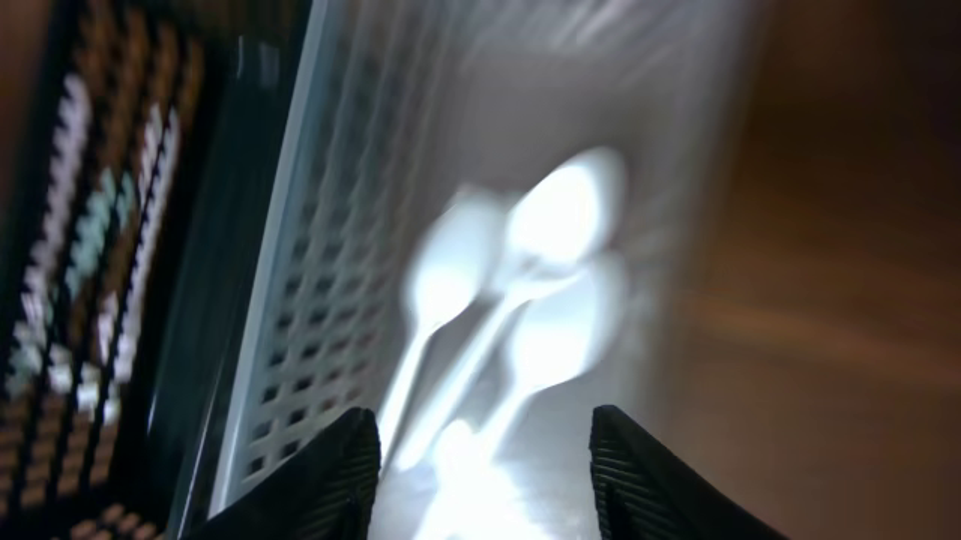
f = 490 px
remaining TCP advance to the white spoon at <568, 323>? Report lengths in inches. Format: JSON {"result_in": 4.0}
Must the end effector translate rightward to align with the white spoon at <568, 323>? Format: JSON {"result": true}
